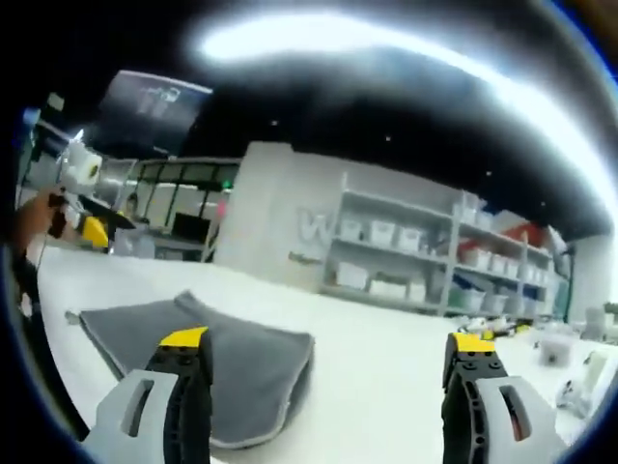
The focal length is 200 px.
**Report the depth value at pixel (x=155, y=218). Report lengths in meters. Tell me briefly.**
It's roughly 3.68 metres from the lens.

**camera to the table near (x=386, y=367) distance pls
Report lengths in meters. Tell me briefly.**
Roughly 0.36 metres.

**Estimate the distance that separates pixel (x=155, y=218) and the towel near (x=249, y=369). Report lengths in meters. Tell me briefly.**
The distance is about 5.20 metres.

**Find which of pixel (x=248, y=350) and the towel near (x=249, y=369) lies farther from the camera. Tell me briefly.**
Pixel (x=248, y=350) is more distant.

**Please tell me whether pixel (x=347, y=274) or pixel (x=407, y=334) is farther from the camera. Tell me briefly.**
Pixel (x=347, y=274) lies farther out.

